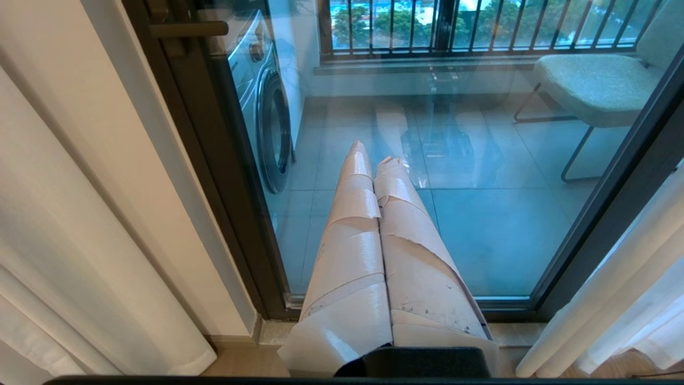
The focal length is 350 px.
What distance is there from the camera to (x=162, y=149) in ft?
2.170

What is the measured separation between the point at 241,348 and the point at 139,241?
57.7 cm

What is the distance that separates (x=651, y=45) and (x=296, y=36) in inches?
24.14

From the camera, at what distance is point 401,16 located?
1.905 feet

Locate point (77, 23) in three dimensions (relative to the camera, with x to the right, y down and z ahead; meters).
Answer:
(-0.379, -0.250, 0.487)

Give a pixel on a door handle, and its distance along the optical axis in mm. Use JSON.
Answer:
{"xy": [187, 28], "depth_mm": 517}

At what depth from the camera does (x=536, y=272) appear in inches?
43.30

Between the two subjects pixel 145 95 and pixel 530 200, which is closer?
pixel 145 95

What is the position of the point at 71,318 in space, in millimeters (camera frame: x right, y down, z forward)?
(-603, 263, 759)

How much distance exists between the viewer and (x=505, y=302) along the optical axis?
4.128ft

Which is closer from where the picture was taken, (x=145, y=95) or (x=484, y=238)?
(x=145, y=95)

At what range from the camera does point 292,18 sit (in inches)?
23.32

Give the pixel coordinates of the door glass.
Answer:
(481,225)

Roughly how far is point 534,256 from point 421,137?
585 mm

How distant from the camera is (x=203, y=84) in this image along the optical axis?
2.093ft

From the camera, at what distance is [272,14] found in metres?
0.590

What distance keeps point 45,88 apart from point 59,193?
0.182 metres

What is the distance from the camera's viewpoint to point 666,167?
0.690 m

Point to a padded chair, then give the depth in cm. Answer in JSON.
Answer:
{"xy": [593, 85], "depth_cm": 64.8}
